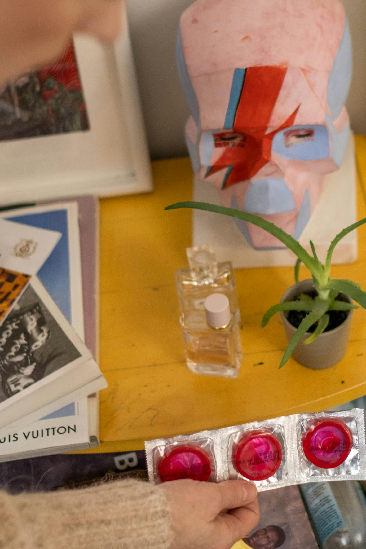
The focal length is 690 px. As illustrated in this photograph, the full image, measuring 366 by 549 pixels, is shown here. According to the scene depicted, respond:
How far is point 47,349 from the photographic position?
32.9 inches

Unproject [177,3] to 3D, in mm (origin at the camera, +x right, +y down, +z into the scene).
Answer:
(-7, -370, 954)

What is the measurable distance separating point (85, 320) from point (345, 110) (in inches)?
16.7

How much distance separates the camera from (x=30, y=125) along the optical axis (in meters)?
1.00

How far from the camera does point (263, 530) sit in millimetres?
843

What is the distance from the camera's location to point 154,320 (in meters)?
0.91

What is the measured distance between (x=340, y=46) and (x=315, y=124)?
0.35 feet

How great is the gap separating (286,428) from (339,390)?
0.26 feet

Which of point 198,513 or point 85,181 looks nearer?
point 198,513

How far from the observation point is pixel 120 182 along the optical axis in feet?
3.44

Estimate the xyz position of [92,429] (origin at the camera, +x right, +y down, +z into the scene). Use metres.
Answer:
(-0.10, 0.18, 0.80)

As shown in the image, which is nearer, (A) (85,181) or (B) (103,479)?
(B) (103,479)

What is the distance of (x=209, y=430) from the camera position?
0.78m

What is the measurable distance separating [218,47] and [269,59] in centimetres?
6

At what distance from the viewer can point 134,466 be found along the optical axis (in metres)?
0.91

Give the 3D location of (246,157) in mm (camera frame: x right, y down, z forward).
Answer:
(72, -132, 784)

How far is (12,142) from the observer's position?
102cm

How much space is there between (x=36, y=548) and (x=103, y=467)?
0.35m

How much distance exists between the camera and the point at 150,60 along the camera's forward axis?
3.39 feet

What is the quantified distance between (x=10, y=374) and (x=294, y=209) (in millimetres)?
383

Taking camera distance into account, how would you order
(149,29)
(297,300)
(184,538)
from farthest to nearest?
(149,29), (297,300), (184,538)

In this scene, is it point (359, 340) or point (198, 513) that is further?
point (359, 340)

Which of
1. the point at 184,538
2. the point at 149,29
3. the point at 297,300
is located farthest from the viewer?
the point at 149,29
